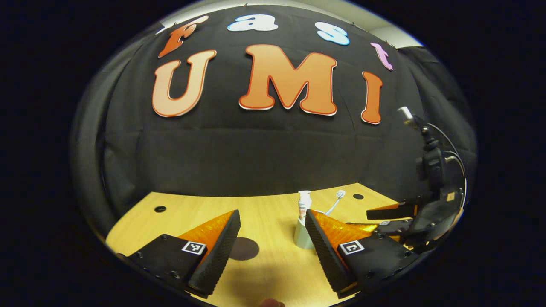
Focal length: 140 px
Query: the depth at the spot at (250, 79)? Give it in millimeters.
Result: 415 mm
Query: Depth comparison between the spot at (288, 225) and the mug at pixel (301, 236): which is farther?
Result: The spot at (288, 225)
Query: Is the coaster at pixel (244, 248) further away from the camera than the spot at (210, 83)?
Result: No
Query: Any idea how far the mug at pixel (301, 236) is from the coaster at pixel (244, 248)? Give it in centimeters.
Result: 15.8 cm
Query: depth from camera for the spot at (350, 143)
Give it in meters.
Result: 0.588 m
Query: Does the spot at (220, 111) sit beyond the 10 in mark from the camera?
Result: Yes
